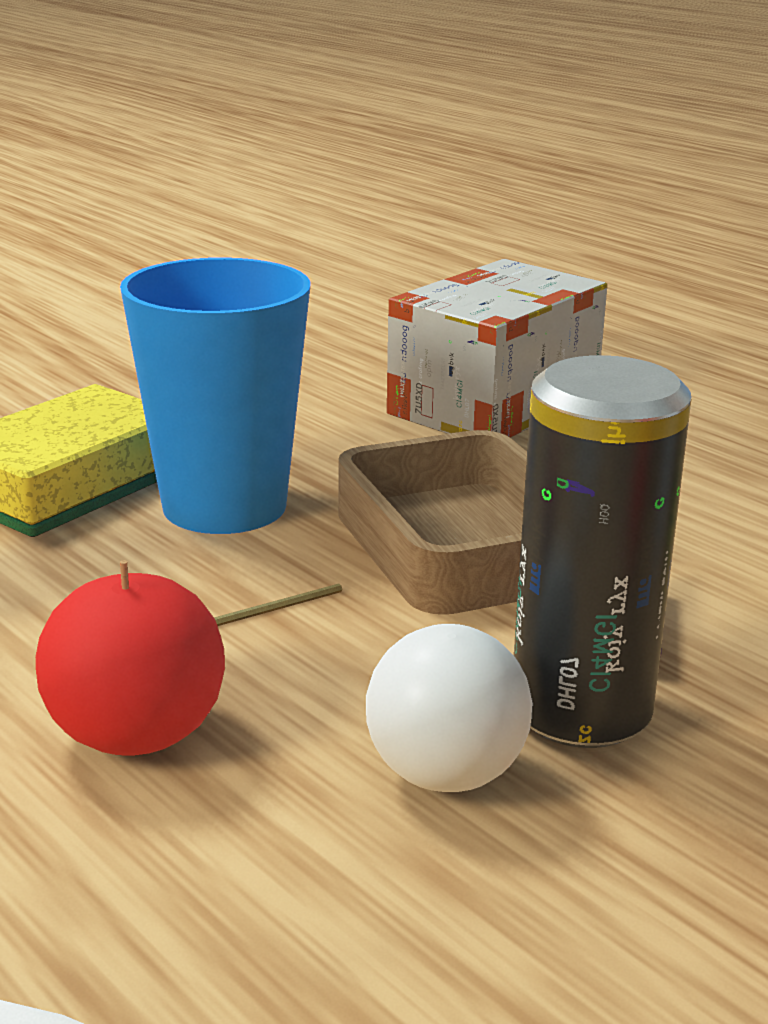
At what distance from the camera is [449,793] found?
0.478 m

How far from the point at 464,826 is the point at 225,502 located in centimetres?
23.2

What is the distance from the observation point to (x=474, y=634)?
1.527 ft

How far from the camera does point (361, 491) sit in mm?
630

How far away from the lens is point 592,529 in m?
0.460

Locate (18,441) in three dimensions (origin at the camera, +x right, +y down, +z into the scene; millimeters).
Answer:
(-174, -34, 663)

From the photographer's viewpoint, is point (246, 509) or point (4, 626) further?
point (246, 509)

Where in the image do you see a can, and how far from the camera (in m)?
[598,544], 0.462 m

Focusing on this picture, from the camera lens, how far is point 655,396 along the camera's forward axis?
449mm

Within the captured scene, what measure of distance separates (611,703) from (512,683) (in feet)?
0.169

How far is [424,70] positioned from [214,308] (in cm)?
136.1

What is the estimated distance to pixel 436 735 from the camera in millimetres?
447

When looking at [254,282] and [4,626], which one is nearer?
[4,626]

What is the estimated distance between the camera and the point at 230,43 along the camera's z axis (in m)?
2.135

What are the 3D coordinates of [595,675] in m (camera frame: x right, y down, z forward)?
(0.074, 0.057, 0.484)

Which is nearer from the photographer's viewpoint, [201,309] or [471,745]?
[471,745]

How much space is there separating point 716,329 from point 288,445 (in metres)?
0.399

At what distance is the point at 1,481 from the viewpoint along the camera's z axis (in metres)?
0.642
